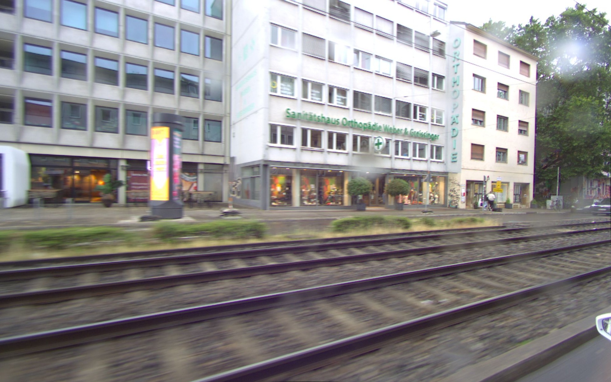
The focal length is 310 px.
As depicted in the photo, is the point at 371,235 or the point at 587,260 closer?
the point at 587,260

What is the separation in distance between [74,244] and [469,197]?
32176mm

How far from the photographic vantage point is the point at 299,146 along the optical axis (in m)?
22.4

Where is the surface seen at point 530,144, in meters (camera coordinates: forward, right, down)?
(36.61, 26.03, -5.47)

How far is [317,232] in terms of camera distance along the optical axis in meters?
9.68

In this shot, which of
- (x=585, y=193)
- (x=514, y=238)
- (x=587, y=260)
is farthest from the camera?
(x=585, y=193)

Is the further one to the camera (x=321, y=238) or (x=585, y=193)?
(x=585, y=193)

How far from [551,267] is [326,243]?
500 cm

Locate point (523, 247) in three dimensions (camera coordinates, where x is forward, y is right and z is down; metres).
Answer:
(8.70, 5.98, 1.43)

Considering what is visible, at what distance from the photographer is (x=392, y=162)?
27.0 m

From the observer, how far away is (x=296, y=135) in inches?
872

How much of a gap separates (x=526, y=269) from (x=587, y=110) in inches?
1647

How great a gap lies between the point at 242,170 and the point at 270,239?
21352 millimetres

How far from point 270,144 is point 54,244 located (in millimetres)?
15468

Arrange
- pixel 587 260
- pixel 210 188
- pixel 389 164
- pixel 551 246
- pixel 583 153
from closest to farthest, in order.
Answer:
pixel 587 260
pixel 551 246
pixel 210 188
pixel 389 164
pixel 583 153

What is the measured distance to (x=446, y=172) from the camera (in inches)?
1202

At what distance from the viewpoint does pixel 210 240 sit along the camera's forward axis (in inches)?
311

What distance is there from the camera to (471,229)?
38.2 feet

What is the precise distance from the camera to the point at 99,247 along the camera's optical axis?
6.72 metres

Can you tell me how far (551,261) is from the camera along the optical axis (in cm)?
712

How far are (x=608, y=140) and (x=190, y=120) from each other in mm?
59903

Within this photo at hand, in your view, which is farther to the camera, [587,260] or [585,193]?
[585,193]

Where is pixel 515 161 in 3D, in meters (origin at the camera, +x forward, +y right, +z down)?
(34.88, 23.12, -3.37)
